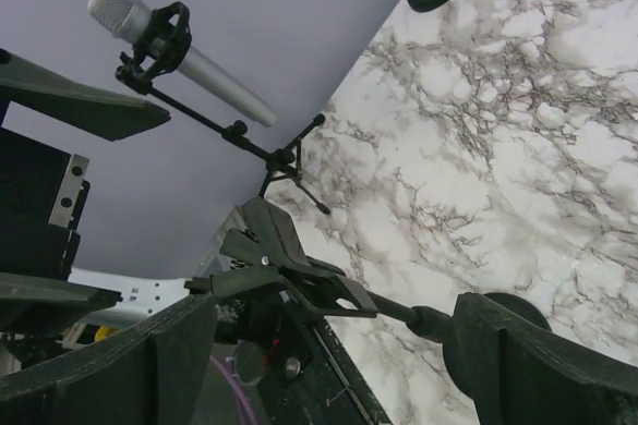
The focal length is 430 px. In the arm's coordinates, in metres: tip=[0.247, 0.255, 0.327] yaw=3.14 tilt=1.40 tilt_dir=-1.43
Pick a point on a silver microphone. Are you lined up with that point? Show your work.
Silver microphone: at (120, 10)
Going straight down, the gripper lands at: (581, 392)
Gap right in the picture ≈ -0.252 m
Gap up in the picture ≈ 0.353 m
Picture right, in the arm's axes = (cos(yaw), sin(yaw)) = (cos(3.14), sin(3.14)) = (-1.000, 0.002)
Picture up, in the arm's axes = (-sin(yaw), cos(yaw)) = (-0.002, -1.000)
Move = gap right × picture right + gap up × picture up = -0.252 × (-1.000, 0.002) + 0.353 × (-0.002, -1.000) = (0.251, -0.354) m
Goal = tip + move = (0.247, 0.255) + (0.251, -0.354) = (0.498, -0.099) m
Length of the move = √(0.251² + (-0.354)²) = 0.434 m
Lined up (within 0.02 m)? 0.434 ≥ 0.02, so no
